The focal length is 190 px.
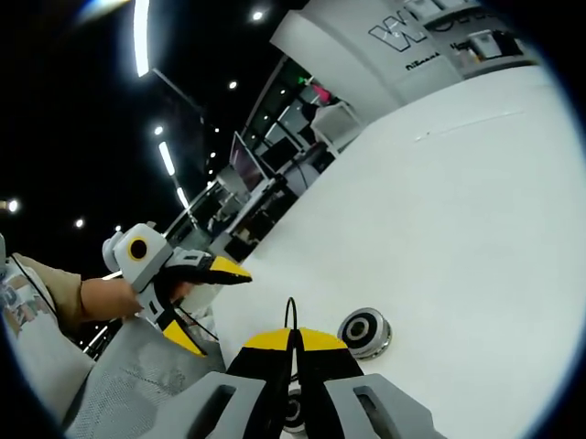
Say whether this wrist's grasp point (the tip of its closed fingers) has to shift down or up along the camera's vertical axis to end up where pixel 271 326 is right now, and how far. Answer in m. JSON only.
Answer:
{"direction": "down", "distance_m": 0.070}

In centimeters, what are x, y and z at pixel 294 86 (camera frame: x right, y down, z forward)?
(-2.1, -254.4, 270.1)

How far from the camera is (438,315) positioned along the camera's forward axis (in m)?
0.10

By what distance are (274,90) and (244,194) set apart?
261.0 centimetres

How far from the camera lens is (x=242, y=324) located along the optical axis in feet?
0.99

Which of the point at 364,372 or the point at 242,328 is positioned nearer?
the point at 364,372

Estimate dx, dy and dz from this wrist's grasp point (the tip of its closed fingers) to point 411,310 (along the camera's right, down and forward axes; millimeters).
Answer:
(89, 2, 1)

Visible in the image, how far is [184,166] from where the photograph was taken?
333.0 cm

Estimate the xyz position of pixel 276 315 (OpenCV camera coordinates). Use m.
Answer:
(-0.026, 0.119, 0.257)

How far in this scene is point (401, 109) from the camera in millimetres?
712

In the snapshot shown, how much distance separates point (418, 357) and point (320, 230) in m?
0.29

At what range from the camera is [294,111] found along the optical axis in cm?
315.7

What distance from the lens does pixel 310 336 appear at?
0.09 metres

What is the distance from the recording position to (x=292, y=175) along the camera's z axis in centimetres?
201.4

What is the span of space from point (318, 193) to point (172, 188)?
3.96m

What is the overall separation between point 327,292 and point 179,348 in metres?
0.28

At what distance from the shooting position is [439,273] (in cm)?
12.9

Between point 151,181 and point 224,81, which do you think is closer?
point 224,81

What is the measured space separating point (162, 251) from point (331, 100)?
238.1 centimetres

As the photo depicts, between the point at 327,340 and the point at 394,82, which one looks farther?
the point at 394,82

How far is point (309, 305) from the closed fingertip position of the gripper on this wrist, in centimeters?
10.5

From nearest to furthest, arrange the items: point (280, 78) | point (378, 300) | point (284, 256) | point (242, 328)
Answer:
point (378, 300), point (242, 328), point (284, 256), point (280, 78)

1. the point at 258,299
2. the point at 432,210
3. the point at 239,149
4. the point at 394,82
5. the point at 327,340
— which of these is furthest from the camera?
the point at 394,82

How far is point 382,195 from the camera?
0.969ft

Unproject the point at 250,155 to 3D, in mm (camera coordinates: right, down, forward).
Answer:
(-163, -276, 649)

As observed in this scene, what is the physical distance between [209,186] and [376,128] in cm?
467.0

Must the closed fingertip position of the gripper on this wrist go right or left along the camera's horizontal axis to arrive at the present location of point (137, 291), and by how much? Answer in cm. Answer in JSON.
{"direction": "left", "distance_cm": 19.9}
